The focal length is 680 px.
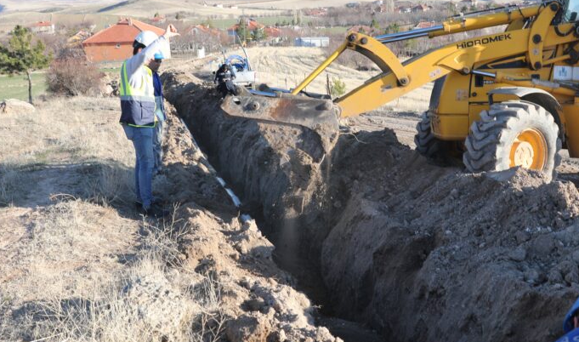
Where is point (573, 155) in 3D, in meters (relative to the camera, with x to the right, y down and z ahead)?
(3.27, -0.18, 7.71)

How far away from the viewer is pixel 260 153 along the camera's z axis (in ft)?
36.8

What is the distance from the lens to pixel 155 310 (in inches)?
191

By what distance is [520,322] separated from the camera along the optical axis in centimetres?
490

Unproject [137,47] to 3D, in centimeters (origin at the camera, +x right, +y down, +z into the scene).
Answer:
(-180, -146, 821)

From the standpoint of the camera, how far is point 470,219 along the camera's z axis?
21.3ft

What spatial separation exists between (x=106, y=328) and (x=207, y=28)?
245 feet

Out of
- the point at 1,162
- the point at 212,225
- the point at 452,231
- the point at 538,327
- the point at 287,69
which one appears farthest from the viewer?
the point at 287,69

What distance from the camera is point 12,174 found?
9.91 meters

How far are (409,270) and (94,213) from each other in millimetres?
3684

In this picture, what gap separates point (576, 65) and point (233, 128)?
721 cm

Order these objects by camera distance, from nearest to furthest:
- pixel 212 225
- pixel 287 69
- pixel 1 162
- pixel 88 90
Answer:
1. pixel 212 225
2. pixel 1 162
3. pixel 88 90
4. pixel 287 69

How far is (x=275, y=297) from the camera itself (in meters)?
5.63

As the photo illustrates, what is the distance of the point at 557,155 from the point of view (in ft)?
24.3

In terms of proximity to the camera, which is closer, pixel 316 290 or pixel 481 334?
pixel 481 334

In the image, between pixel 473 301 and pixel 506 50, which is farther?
pixel 506 50

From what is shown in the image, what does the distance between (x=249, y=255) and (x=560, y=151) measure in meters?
3.63

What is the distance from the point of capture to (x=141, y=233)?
7.56 metres

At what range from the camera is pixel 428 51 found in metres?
7.96

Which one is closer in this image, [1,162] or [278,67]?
[1,162]

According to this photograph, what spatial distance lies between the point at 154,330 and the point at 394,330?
2.71 m

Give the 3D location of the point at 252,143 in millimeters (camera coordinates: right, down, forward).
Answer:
(-627, -477, 11891)

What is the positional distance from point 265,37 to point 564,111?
64553mm
